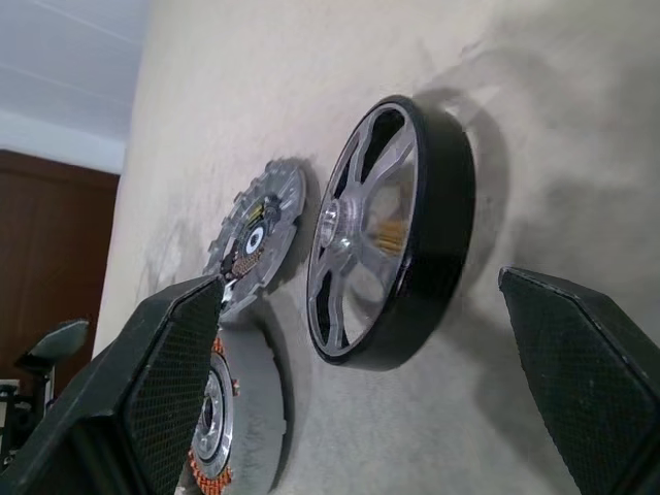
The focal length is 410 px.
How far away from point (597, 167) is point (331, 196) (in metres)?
0.083

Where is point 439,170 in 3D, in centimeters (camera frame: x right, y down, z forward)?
(2.9, -2.0, 10.3)

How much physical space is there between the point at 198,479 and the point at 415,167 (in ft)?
0.604

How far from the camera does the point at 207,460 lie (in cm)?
19.0

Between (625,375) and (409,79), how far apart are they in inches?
5.20

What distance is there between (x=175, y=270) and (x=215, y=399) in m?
0.226

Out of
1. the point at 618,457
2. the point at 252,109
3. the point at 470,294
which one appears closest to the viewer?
the point at 618,457

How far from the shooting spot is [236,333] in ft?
0.629

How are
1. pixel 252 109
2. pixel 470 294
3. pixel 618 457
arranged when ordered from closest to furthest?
pixel 618 457 → pixel 470 294 → pixel 252 109

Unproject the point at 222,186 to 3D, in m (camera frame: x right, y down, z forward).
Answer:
(-0.082, -0.050, 0.323)

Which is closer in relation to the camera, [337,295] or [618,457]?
[618,457]

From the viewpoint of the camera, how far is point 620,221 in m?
0.092

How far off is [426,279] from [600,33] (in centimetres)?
7.7

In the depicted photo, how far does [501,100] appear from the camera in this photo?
123 millimetres

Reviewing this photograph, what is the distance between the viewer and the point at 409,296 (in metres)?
0.102

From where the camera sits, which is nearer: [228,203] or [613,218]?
[613,218]

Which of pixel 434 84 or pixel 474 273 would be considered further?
pixel 434 84

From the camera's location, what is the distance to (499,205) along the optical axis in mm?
118

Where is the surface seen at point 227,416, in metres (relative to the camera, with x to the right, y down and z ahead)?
(-0.043, 0.073, 0.176)

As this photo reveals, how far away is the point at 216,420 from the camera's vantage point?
0.188 m

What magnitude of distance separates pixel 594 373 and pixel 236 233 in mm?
207

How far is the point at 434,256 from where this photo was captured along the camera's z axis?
101 mm

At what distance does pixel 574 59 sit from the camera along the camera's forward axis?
10.6 cm
